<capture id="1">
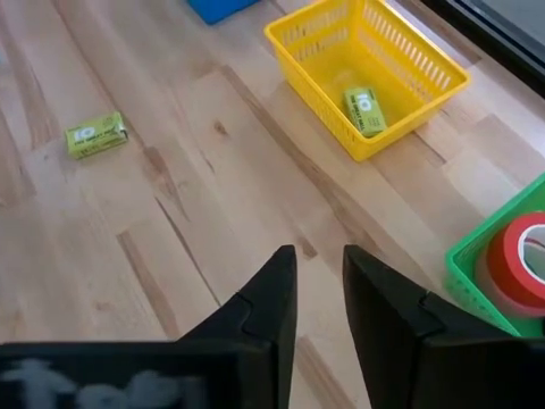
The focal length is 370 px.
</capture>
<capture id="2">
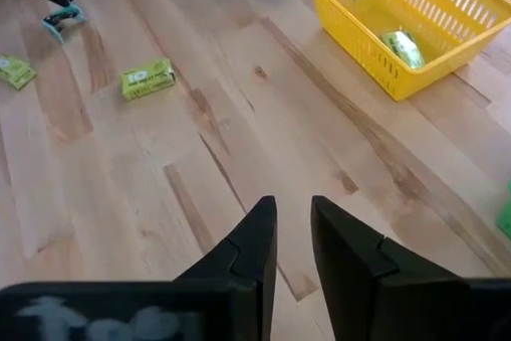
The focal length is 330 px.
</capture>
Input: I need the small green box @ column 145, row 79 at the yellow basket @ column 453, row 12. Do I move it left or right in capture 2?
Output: right
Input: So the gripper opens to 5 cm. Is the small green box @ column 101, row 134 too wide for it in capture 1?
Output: no
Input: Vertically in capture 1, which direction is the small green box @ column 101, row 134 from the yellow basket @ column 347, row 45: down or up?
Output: down
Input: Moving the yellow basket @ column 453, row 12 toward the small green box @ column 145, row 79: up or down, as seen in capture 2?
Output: down
